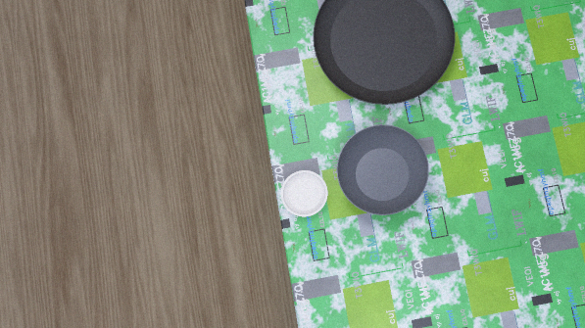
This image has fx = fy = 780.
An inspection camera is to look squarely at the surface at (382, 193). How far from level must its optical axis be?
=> roughly 90°
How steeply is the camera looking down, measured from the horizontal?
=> roughly 78°
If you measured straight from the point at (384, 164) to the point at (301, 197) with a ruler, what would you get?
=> roughly 128mm
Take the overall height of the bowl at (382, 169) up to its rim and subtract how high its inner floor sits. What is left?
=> roughly 39mm
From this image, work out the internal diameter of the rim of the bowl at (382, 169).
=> roughly 125mm
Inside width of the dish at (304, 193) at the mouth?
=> roughly 60mm
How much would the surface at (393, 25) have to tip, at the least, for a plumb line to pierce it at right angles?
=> roughly 0°
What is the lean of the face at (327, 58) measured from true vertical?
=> roughly 67°
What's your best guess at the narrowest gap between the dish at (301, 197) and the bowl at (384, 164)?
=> roughly 27mm
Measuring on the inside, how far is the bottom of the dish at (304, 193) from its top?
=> roughly 9mm
